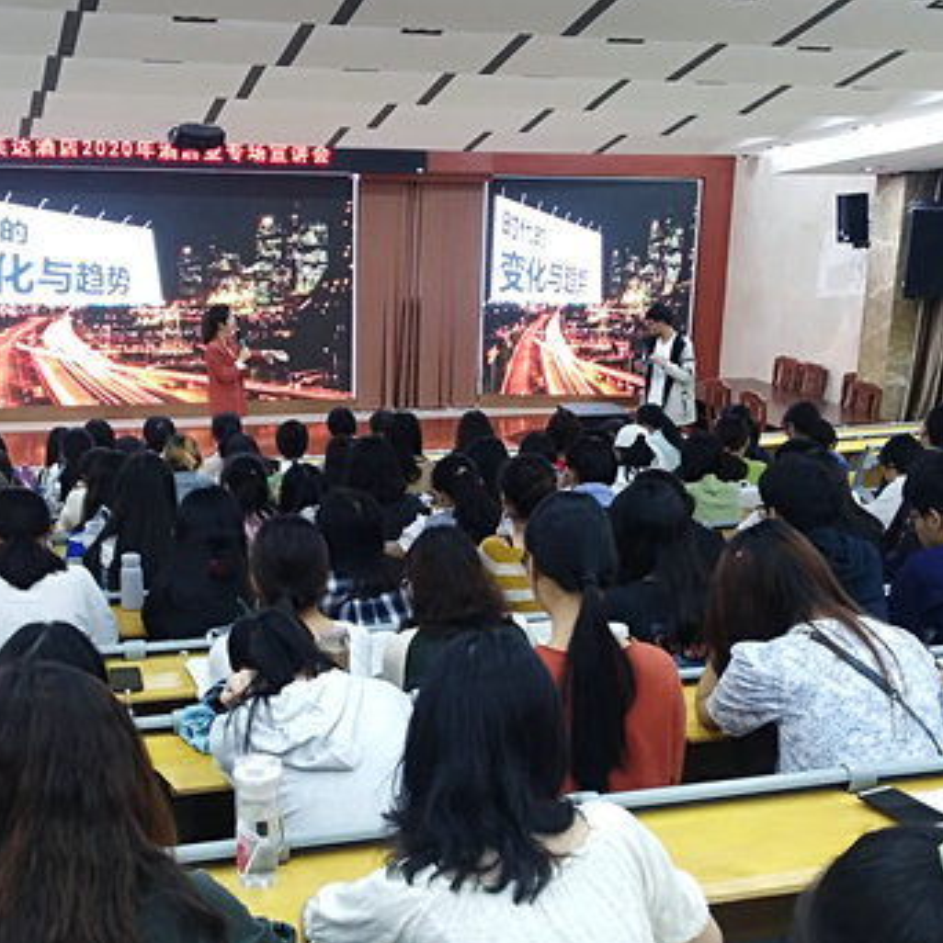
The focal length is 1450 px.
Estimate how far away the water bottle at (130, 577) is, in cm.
447.4
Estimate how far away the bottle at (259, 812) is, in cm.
214.6
